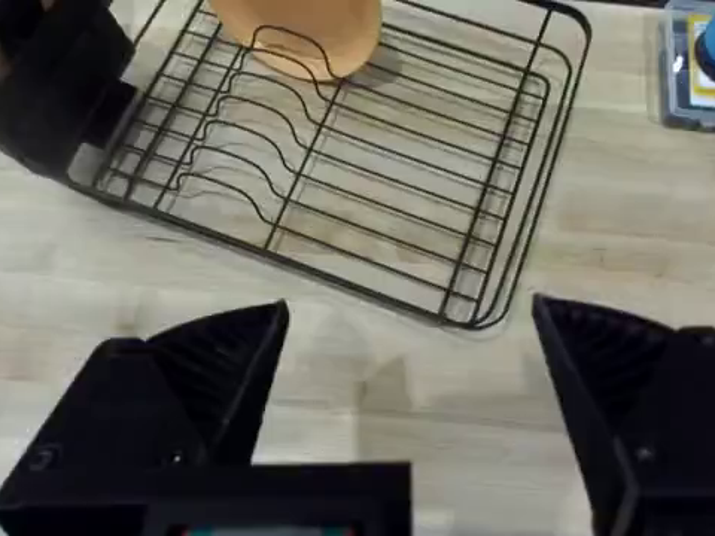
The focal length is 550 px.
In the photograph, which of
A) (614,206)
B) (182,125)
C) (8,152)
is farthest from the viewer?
(182,125)

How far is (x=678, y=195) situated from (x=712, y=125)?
75 mm

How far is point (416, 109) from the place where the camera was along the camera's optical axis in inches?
21.33

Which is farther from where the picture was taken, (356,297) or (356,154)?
(356,154)

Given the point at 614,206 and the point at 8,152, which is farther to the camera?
the point at 614,206

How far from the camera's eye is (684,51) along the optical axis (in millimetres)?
505

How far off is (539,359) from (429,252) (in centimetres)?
13.7

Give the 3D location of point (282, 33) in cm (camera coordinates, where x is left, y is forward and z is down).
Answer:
(7.2, 52.9, -22.6)

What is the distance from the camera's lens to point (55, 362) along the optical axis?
49.2cm

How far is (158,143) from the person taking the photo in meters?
0.543

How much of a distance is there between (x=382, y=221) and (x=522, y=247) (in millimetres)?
133

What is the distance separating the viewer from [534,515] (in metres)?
0.433

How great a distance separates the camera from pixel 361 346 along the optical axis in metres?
0.480

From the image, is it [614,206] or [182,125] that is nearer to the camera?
[614,206]

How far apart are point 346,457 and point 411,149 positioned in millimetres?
290

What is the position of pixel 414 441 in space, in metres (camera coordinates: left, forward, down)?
(-0.048, 0.455, 0.145)

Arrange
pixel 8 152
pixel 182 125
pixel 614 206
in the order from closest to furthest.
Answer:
pixel 8 152 < pixel 614 206 < pixel 182 125

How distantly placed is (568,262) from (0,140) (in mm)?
477

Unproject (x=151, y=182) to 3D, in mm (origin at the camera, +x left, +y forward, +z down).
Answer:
(193, 531, -81)

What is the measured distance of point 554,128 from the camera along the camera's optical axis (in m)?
0.526

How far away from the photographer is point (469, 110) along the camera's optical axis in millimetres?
538

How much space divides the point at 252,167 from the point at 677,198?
1.346 feet

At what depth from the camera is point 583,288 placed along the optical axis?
483 mm
